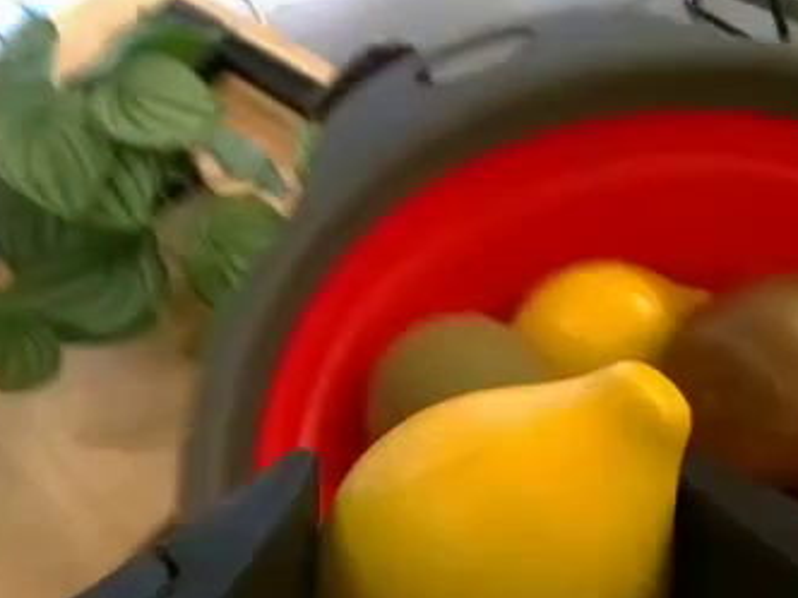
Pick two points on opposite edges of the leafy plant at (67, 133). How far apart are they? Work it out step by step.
Actual size: about 14.8 cm
Endpoints: (20, 29), (153, 322)
Size in the image = sqrt((153 - 20)^2 + (322 - 29)^2) = 322 px
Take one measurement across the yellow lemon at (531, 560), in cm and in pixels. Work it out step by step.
Actual size: about 4.1 cm
Endpoints: (322, 531), (665, 579)
Size in the image = sqrt((665 - 322)^2 + (579 - 531)^2) = 346 px
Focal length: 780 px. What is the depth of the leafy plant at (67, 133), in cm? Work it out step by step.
Distance from the camera = focal length * actual size / size in the image = 780 * 14.8 / 322 = 35.9 cm
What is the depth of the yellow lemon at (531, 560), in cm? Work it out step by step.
Distance from the camera = focal length * actual size / size in the image = 780 * 4.1 / 346 = 9.2 cm
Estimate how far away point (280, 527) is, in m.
0.08
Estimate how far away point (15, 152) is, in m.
0.34
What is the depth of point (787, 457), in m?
0.17
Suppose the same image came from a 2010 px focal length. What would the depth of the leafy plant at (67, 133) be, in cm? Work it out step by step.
Distance from the camera = focal length * actual size / size in the image = 2010 * 14.8 / 322 = 92.4 cm
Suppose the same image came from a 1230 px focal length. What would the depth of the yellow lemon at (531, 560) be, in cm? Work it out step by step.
Distance from the camera = focal length * actual size / size in the image = 1230 * 4.1 / 346 = 14.6 cm
